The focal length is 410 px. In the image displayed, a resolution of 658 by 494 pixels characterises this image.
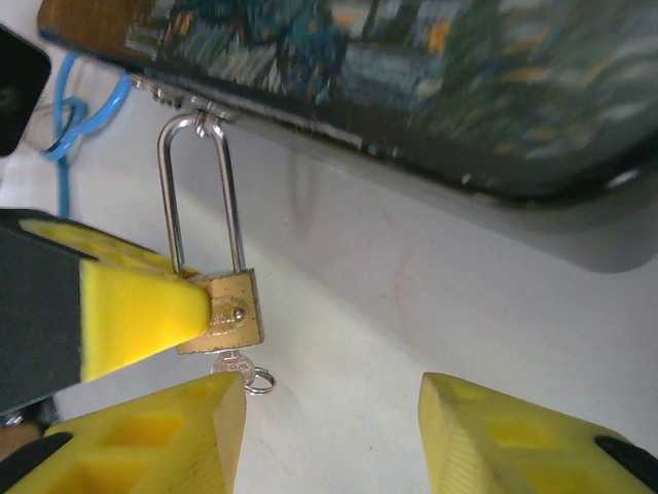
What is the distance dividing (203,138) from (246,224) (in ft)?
0.242

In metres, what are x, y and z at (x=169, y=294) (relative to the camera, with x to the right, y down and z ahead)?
(-0.050, 0.015, 0.127)

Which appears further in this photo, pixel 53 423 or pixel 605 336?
pixel 53 423

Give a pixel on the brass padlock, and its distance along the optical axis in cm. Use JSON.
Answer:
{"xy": [222, 308], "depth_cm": 13.6}

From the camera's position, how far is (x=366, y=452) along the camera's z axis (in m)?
0.141

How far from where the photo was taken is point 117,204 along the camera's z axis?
300mm

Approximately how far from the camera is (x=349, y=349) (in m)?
0.152

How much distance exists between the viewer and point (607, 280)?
10.5 centimetres

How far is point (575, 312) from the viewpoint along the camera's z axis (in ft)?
0.356

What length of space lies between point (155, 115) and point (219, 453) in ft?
0.871

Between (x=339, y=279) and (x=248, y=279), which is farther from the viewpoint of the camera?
(x=339, y=279)

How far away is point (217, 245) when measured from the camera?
8.40 inches

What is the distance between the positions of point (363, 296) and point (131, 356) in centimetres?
8.0

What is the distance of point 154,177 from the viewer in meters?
0.270

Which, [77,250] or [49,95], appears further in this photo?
[49,95]

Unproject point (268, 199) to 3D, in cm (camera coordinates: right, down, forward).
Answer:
(-2.8, -2.3, 19.4)

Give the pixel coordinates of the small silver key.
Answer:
(234, 363)

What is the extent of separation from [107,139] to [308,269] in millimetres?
257

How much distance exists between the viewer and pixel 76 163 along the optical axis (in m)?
0.368
